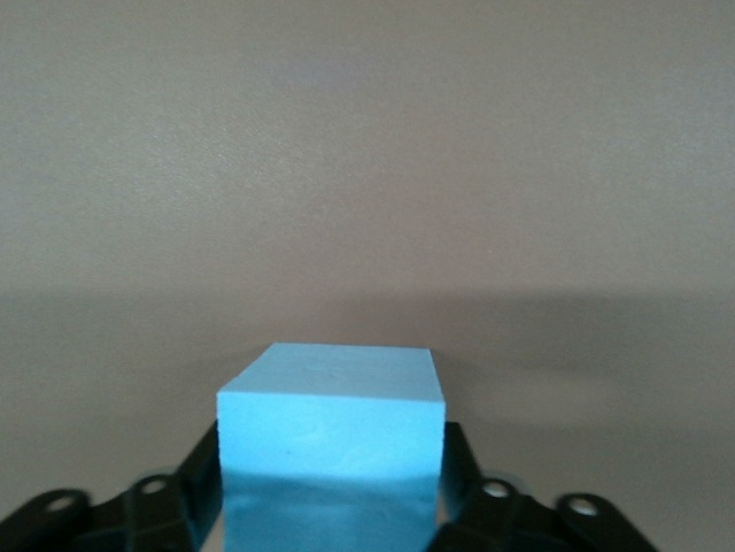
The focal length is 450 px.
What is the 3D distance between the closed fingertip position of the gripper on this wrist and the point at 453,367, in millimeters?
52

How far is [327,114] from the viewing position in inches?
6.70

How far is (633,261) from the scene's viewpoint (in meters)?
0.171

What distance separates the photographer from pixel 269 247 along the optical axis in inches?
6.90

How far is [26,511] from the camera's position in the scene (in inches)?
4.02

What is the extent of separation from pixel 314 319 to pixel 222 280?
40 mm

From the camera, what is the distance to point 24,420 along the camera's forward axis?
185 mm

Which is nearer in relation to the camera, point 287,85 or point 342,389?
point 342,389

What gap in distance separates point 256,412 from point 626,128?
0.165 meters

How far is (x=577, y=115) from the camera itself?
16.7 cm

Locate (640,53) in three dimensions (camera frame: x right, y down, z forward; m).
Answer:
(0.101, -0.084, 0.165)

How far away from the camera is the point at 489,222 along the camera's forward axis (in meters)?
0.172

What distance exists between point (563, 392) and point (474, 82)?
0.413 ft

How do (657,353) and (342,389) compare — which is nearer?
(342,389)

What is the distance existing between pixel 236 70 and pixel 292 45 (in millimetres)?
24

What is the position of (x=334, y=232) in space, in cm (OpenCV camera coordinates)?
(-1.4, -1.8, 17.4)

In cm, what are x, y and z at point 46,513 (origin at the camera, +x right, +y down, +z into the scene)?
(-7.3, 5.3, 9.9)

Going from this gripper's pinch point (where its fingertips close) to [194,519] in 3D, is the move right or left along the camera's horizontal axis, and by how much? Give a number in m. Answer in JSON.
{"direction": "left", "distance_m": 0.036}

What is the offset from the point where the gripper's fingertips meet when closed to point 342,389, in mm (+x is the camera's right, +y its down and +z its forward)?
(3, -29, -43)

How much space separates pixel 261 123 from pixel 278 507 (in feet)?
0.438

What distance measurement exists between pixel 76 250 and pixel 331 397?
13.3cm

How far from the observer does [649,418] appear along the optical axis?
0.176 m

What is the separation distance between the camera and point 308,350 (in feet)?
0.545

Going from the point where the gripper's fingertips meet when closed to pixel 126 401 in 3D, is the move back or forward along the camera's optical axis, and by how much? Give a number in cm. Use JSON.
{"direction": "forward", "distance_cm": 1.9}
